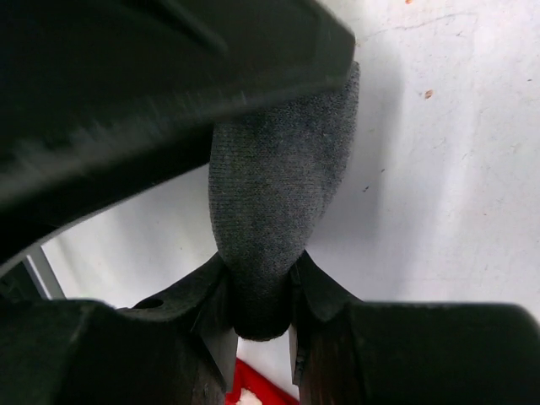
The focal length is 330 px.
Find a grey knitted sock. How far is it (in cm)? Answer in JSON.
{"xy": [278, 160], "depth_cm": 9.8}
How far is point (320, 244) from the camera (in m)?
0.147
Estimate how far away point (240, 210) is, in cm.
10.1
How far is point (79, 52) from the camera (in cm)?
4.4
